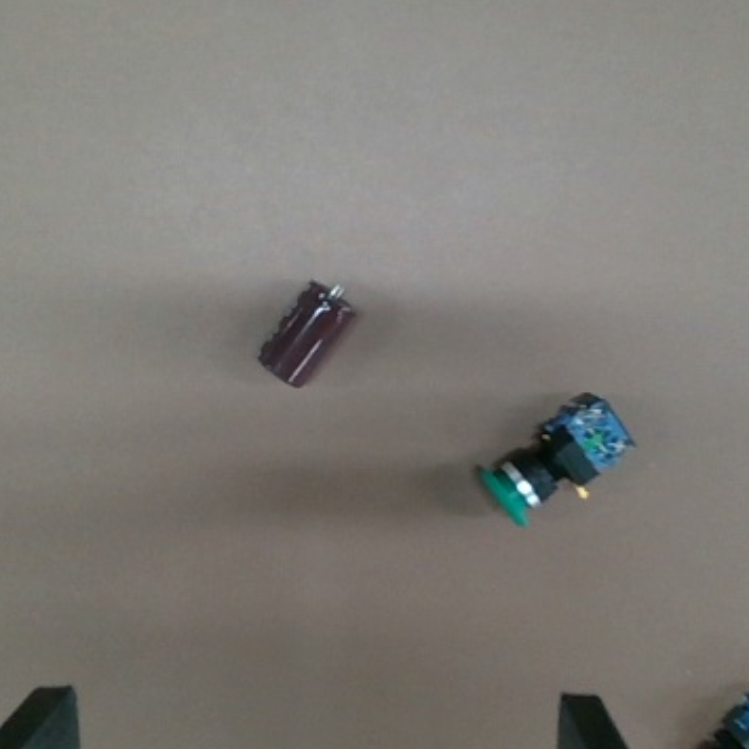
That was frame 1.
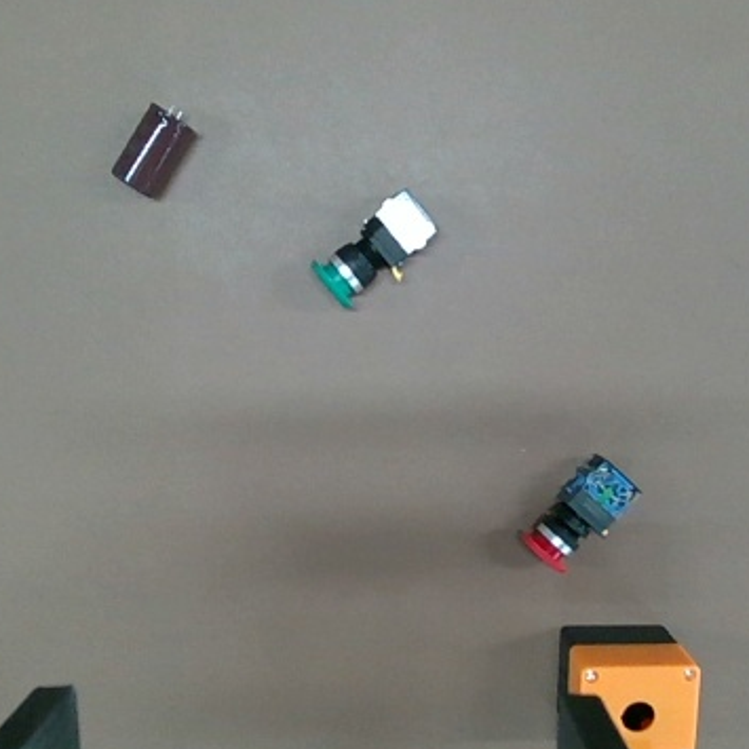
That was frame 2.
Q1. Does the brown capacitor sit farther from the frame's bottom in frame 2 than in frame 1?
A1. Yes.

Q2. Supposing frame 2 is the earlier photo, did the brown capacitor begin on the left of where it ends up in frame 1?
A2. Yes.

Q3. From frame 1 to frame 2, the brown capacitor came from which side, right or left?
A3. Right.

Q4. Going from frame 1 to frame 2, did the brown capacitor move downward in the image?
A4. No.

